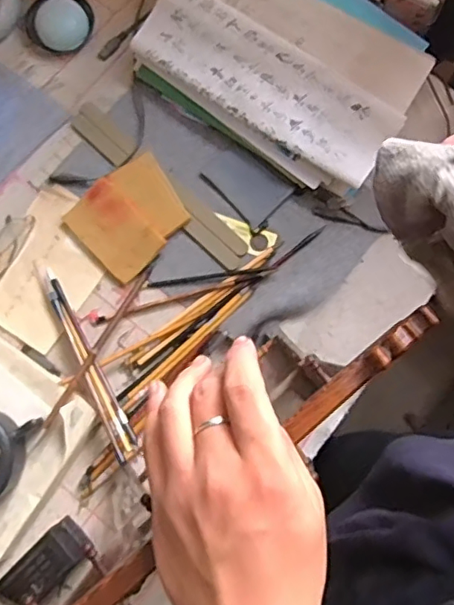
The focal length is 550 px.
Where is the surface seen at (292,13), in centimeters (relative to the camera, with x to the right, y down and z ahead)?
(8.5, -37.3, 67.3)

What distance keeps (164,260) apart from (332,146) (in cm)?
25.0

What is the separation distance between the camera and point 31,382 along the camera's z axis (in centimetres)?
66.9

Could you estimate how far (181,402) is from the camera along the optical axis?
321 mm

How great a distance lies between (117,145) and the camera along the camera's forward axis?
0.716 meters

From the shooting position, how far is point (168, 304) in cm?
69.4

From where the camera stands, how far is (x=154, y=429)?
32.3 cm

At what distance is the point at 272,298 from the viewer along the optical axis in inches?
26.25

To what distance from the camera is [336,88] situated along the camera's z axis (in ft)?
2.139

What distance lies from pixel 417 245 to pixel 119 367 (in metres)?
0.432

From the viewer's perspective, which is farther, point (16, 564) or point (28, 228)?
point (28, 228)

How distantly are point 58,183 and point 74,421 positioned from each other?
0.301 m

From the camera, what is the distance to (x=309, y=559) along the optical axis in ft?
0.953

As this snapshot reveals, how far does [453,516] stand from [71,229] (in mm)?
522

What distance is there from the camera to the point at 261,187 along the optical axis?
0.706 metres

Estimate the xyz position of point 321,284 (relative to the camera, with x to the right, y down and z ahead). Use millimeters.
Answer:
(120, -24, 698)

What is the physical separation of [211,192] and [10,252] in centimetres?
26.8

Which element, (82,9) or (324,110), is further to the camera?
(82,9)

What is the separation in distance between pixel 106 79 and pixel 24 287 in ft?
0.981

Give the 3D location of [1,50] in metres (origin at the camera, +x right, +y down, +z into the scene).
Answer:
(-0.312, -0.348, 0.736)
